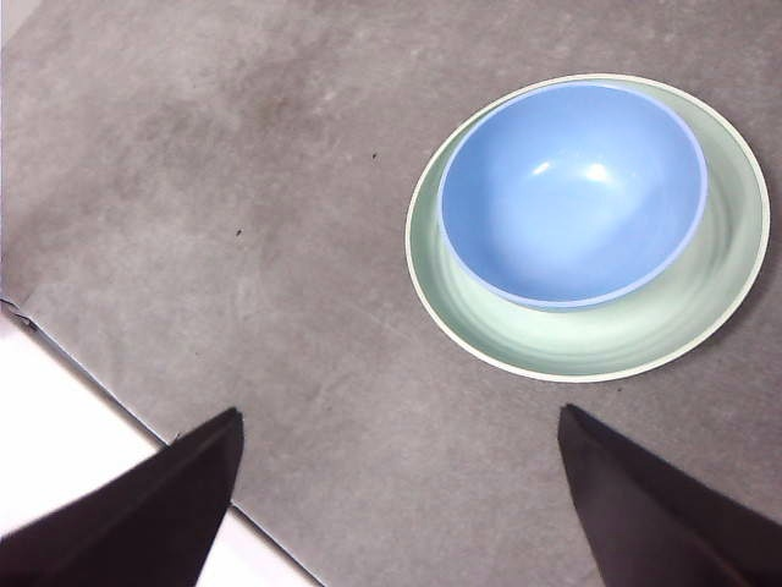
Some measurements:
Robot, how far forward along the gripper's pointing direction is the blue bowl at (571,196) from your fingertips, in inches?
About 10 in.
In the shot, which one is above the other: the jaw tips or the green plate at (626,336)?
The green plate at (626,336).
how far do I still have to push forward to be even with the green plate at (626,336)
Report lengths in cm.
About 17 cm.
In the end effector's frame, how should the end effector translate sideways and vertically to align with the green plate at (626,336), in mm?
125 mm to the right and 63 mm down.
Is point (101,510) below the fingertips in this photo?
Yes.
